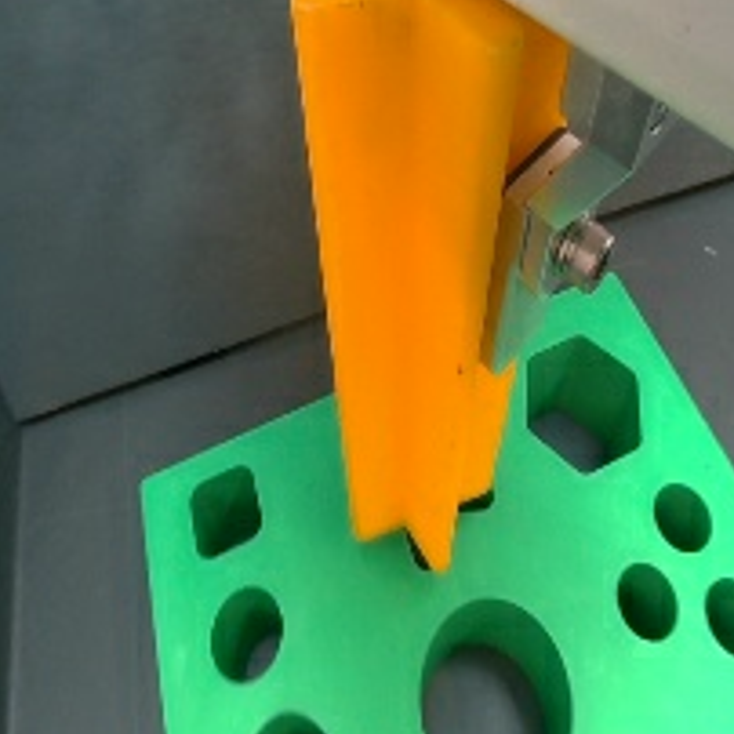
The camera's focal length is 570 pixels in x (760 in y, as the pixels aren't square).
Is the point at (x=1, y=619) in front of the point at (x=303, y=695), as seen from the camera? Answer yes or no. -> No
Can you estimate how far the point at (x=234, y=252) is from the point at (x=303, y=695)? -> 0.184 m
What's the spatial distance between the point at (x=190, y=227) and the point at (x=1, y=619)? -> 0.167 m
